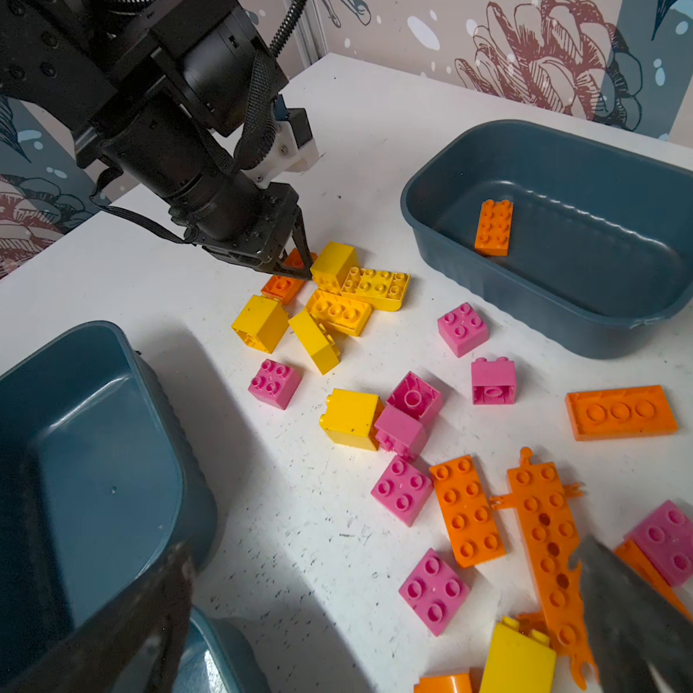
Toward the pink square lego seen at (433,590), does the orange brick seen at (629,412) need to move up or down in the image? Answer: down
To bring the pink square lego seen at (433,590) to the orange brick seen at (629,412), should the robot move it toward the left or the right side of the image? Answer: right
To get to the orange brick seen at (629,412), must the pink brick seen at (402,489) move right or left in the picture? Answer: right
